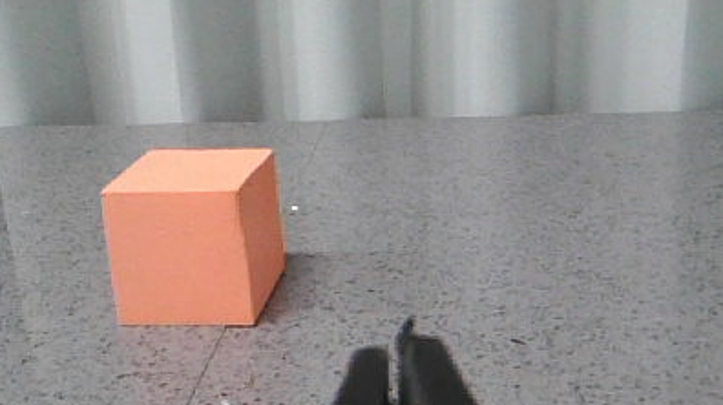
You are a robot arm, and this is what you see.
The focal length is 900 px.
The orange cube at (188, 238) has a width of 0.083 meters.
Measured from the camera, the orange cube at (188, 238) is 0.380 meters away.
